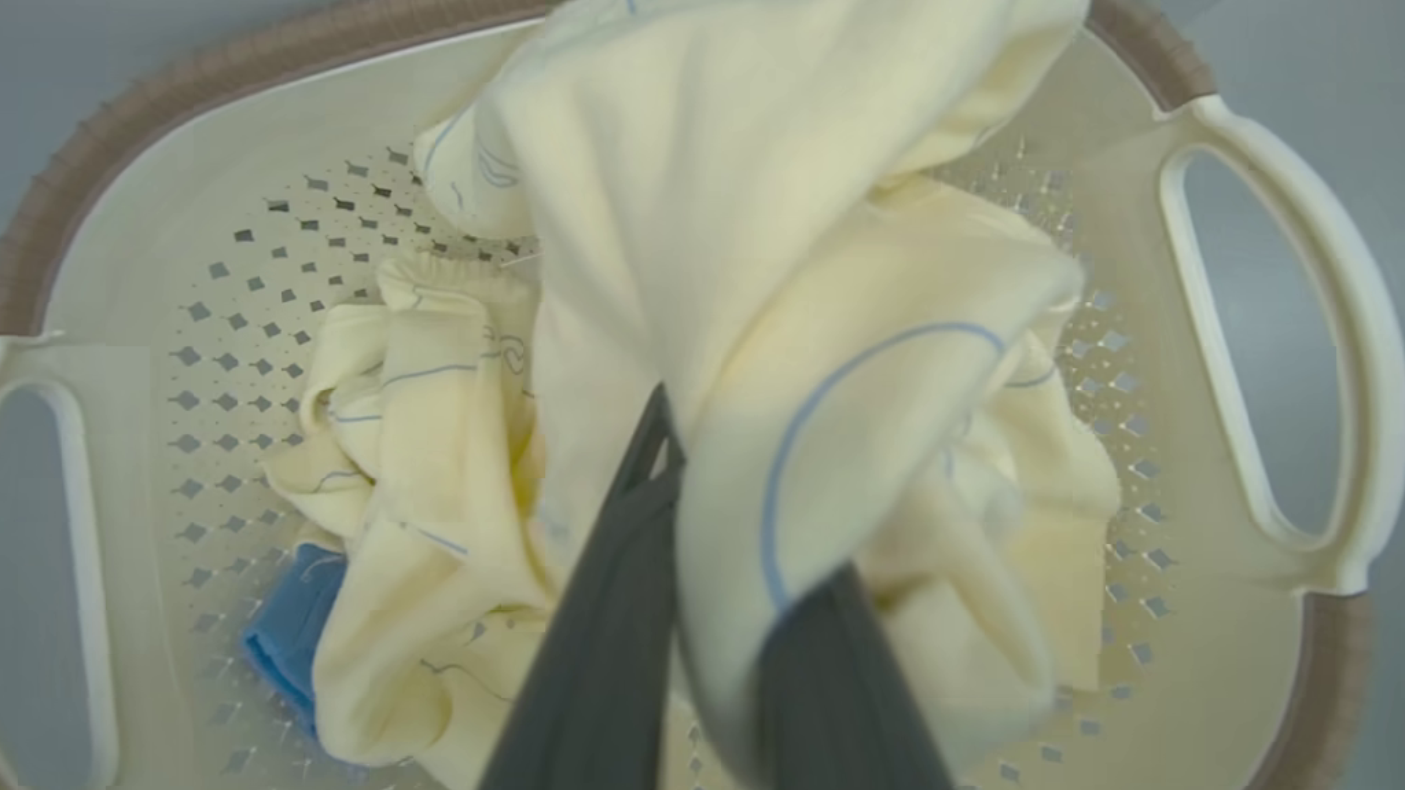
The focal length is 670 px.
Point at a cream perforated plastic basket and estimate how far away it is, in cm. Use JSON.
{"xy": [223, 201], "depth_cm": 18.0}
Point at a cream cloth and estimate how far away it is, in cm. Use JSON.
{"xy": [412, 455], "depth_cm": 19.6}
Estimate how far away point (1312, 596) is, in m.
0.144
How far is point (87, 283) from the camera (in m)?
0.160
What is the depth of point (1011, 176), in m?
0.201
